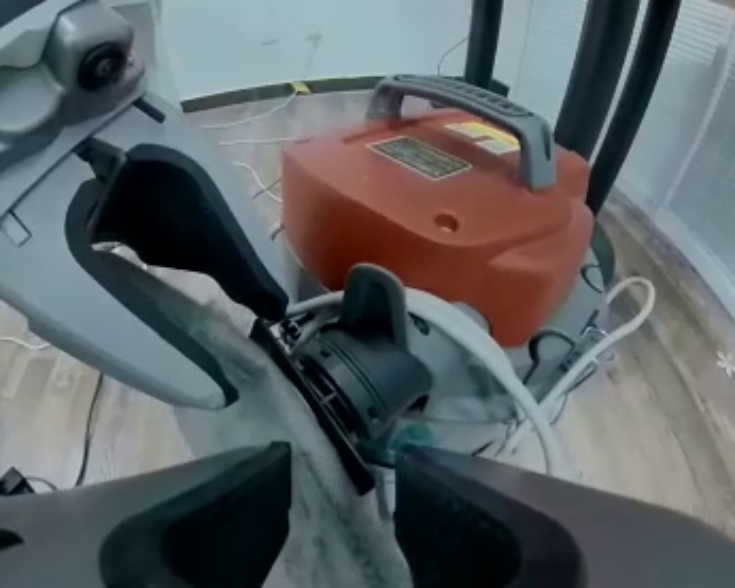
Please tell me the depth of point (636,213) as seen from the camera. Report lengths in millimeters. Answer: 977 millimeters
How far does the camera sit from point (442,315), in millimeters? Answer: 144 millimeters
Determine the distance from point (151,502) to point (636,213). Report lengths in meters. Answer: 1.424 meters
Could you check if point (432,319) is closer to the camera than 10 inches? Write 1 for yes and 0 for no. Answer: 1
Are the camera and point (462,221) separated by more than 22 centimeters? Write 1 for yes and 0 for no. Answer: 0
